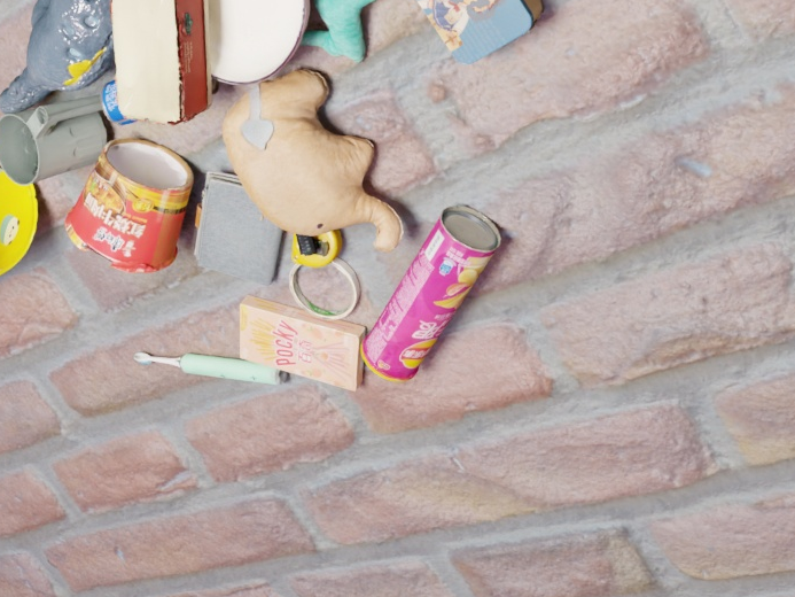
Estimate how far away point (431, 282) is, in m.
1.109
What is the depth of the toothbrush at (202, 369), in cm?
136.3
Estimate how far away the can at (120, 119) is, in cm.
117.5
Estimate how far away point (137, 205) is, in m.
1.167
